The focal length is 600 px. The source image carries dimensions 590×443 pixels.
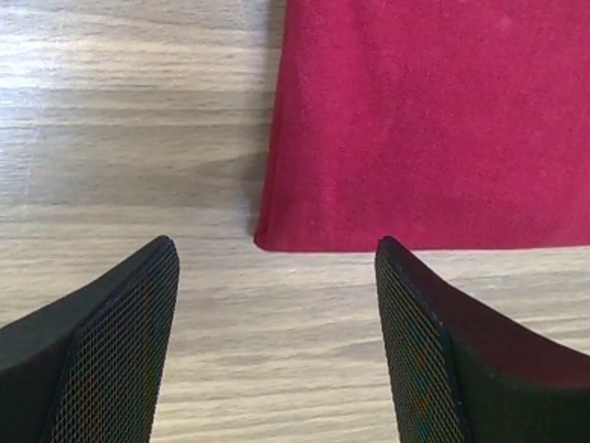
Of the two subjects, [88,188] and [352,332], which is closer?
[88,188]

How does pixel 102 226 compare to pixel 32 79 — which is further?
pixel 102 226

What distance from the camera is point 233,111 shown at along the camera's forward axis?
17.0 centimetres

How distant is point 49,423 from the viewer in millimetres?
77

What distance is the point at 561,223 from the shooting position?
0.216 meters

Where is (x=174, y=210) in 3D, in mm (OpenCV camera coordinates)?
(-36, -3, 180)

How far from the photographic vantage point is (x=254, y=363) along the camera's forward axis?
0.214 m

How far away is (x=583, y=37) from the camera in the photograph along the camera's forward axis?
0.600 ft

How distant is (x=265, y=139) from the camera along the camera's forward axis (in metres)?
0.176

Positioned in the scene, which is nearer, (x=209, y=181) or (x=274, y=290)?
(x=209, y=181)

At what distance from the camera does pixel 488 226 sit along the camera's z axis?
20.9cm

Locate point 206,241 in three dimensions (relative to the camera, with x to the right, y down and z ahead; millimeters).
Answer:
(-28, 6, 187)

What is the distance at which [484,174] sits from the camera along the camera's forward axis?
0.198 metres

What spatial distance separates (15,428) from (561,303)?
0.712 ft

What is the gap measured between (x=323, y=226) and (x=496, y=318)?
4.03 inches

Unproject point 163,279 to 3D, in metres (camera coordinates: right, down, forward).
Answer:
(-0.030, 0.013, 0.138)

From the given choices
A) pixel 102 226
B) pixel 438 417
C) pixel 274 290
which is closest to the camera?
pixel 438 417

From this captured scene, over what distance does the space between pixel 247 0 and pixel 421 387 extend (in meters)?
0.108

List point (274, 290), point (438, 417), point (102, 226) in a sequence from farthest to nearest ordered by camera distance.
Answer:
point (274, 290)
point (102, 226)
point (438, 417)

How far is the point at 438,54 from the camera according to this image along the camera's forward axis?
0.174 meters

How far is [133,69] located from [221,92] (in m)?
0.025

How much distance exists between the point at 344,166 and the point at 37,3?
0.097 metres

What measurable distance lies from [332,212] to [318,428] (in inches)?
3.73
